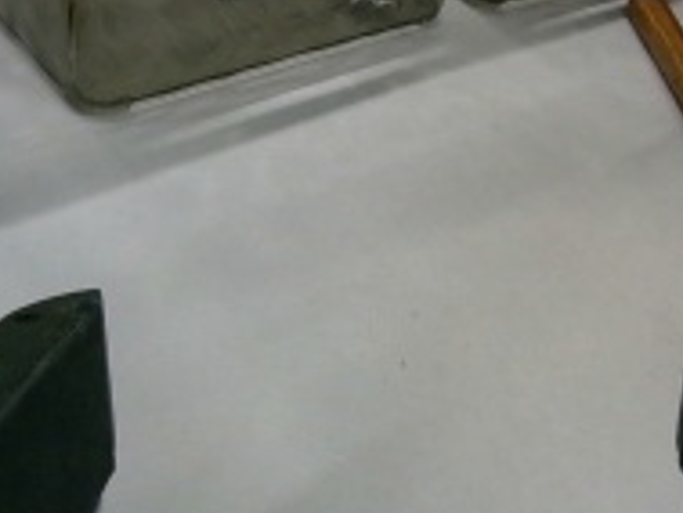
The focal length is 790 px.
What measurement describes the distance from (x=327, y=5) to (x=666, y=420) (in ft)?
0.505

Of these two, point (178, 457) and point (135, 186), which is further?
point (135, 186)

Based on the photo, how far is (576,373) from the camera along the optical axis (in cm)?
19.6

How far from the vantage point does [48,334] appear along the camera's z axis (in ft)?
0.271

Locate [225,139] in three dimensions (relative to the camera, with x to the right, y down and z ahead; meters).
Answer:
(-0.033, -0.033, 0.221)

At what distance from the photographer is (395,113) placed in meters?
0.251

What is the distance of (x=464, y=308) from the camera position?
201 mm

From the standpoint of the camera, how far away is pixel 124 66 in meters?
0.206

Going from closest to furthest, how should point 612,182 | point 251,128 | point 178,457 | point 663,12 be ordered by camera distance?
point 178,457, point 251,128, point 612,182, point 663,12

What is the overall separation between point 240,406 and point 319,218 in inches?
2.48

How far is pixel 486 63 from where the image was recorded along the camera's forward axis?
0.286 meters

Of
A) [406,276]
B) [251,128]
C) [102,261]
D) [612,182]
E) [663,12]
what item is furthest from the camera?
[663,12]

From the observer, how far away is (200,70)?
22.6 cm

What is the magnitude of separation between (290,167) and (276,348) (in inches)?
2.47

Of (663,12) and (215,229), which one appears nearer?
(215,229)

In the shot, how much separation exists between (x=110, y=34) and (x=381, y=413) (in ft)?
0.375

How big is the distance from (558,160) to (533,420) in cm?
10.6

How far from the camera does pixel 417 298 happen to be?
20.0 centimetres

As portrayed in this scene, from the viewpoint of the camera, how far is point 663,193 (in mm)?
260

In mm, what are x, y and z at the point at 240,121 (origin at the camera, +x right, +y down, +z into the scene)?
(-29, -39, 229)

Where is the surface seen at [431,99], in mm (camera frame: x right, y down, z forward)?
(30, -52, 262)
